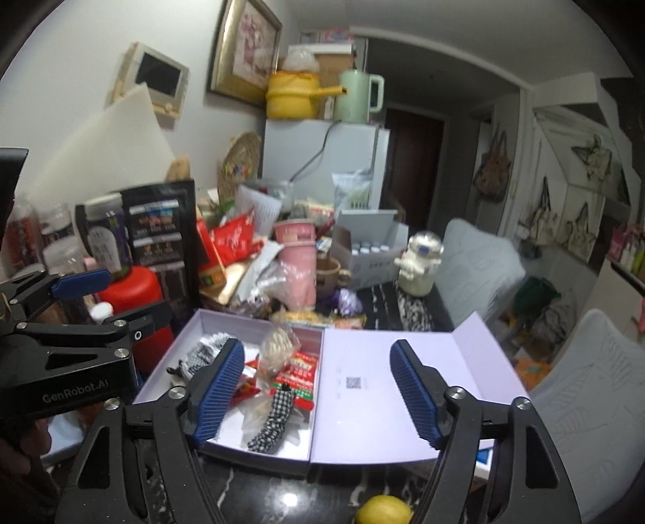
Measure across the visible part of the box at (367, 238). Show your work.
Real size ≈ 19.9 cm
Opposite edges: (367, 210), (369, 286)
Size in the image = √((369 − 367)² + (286 − 210)²) = 76 px
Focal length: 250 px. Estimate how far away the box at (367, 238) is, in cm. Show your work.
Depth = focal length × real size ÷ size in the image = 250 × 19.9 ÷ 76 = 65.5 cm
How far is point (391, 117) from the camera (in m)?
3.06
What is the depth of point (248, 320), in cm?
39.5
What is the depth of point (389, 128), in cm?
315.8
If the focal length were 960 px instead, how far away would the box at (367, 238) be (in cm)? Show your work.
Depth = focal length × real size ÷ size in the image = 960 × 19.9 ÷ 76 = 251.4 cm
